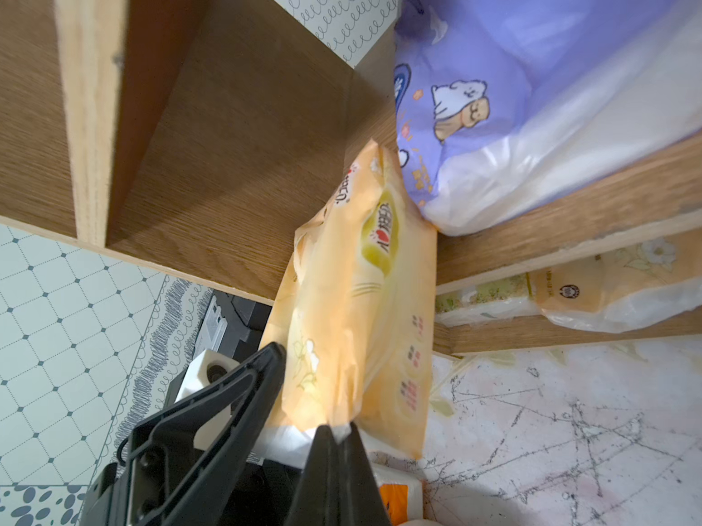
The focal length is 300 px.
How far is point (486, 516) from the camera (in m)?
0.256
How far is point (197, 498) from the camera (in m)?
0.101
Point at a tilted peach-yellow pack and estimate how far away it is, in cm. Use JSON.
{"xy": [354, 306], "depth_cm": 10.5}
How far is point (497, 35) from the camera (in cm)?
10.6
